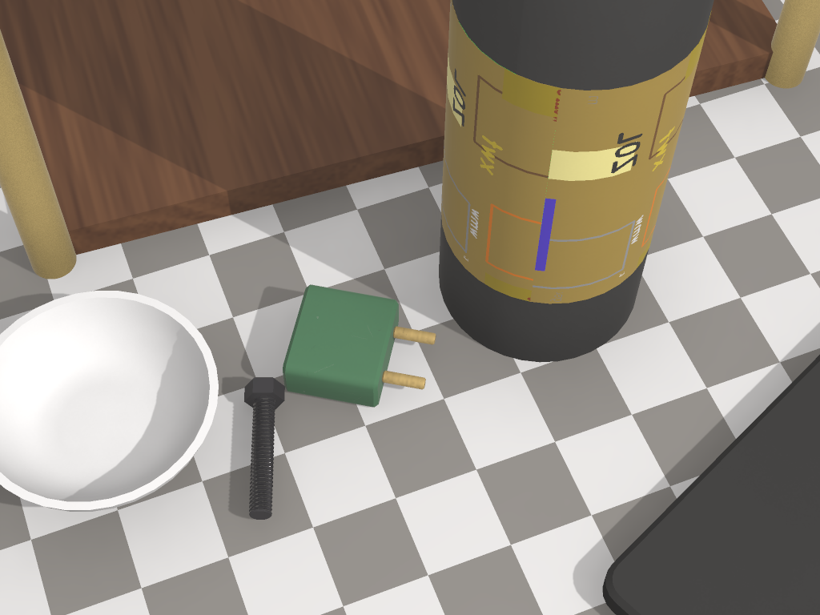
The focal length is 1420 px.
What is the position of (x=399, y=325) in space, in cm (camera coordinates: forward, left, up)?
(52.9, 0.4, -0.7)

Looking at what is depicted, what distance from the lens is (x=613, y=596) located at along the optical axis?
46.1 centimetres

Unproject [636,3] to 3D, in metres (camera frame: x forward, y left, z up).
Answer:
(0.367, -0.059, 0.079)

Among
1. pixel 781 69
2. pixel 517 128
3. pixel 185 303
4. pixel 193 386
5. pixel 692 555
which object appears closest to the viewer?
pixel 517 128

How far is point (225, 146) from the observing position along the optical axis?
554 millimetres

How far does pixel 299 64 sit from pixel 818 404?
0.244 meters

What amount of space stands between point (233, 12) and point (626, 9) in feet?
0.864

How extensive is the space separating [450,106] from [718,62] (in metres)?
0.180

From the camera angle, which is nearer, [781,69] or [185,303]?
[185,303]

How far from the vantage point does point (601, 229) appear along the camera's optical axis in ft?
1.487

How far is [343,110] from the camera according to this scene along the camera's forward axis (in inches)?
22.21

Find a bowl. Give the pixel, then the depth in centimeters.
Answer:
[101, 399], 50.6 centimeters

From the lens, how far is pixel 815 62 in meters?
0.601

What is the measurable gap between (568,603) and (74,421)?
7.22 inches

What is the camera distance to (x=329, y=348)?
1.648 ft

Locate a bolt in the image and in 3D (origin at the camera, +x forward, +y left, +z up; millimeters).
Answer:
[263,442], at (492, 51, -47)

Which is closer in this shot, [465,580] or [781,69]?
[465,580]

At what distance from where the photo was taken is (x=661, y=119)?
1.372 feet

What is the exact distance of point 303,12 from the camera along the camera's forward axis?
0.593 meters
